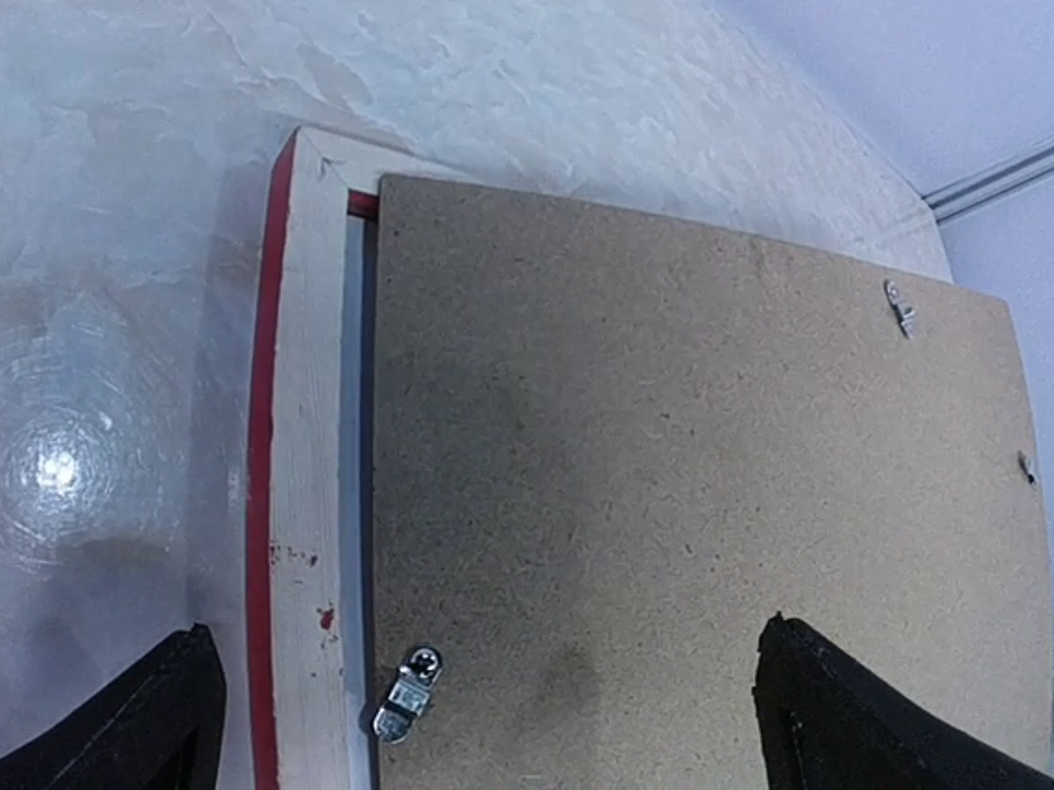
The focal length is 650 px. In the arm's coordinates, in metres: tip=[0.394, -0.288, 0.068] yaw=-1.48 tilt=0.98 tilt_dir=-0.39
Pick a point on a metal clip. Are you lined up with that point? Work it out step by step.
Metal clip: at (408, 696)
Going straight down, the gripper lands at: (397, 655)
Gap right in the image ~ 0.002 m
Gap up in the image ~ -0.009 m
Image right, in the arm's axes = (cos(yaw), sin(yaw)) = (cos(-1.48), sin(-1.48)) = (0.091, -0.996)
Image up, in the arm's axes = (-sin(yaw), cos(yaw)) = (0.996, 0.091)
Move = gap right * image right + gap up * image up = 0.002 * (0.091, -0.996) + (-0.009) * (0.996, 0.091) = (-0.009, -0.003) m
New position = tip + move = (0.394, -0.288) + (-0.009, -0.003) = (0.385, -0.291) m
Length of the move = sqrt((-0.009)**2 + (-0.003)**2) = 0.009 m
Lined up (within 0.02 m)? 0.009 < 0.02, so yes
